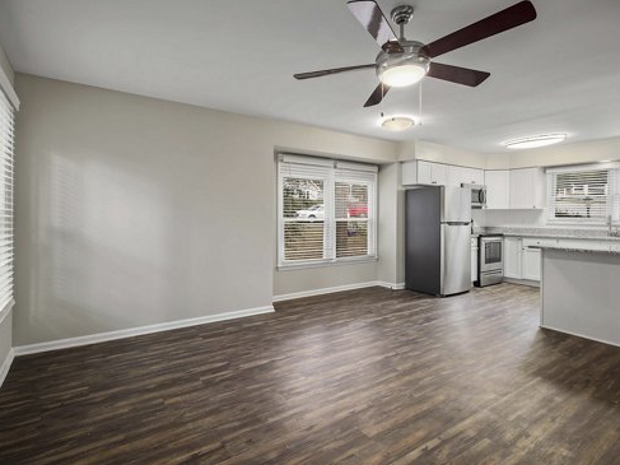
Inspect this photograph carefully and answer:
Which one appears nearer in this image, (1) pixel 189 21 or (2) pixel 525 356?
(1) pixel 189 21

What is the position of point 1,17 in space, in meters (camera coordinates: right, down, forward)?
(-2.10, -1.47, 2.26)

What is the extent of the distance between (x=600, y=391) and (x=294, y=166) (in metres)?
4.24

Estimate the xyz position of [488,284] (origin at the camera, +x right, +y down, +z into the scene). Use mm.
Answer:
(3377, 982, 6482)

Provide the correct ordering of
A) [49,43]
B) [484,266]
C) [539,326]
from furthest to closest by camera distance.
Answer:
[484,266], [539,326], [49,43]

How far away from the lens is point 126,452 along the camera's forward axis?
1.89 metres

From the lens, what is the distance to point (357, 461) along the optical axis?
1.83m

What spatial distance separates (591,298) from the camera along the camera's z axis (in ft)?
12.1

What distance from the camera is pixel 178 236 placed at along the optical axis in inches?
154

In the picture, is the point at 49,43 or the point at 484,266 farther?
the point at 484,266

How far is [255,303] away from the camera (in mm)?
4524

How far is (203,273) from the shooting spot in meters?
4.09

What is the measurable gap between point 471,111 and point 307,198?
2.60 metres

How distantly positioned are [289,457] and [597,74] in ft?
13.0

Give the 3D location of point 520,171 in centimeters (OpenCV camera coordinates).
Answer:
(413, -121, 668)

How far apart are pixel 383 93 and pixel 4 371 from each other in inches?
151

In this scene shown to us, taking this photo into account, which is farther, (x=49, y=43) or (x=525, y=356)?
(x=525, y=356)

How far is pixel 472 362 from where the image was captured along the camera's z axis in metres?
3.08

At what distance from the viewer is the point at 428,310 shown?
4762mm

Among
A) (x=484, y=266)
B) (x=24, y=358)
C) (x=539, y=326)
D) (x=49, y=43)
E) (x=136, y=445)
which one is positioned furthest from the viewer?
(x=484, y=266)

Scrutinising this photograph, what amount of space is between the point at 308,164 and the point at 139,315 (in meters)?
3.19

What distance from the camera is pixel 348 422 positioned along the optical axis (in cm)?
218

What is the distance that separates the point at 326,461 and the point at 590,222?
21.8ft
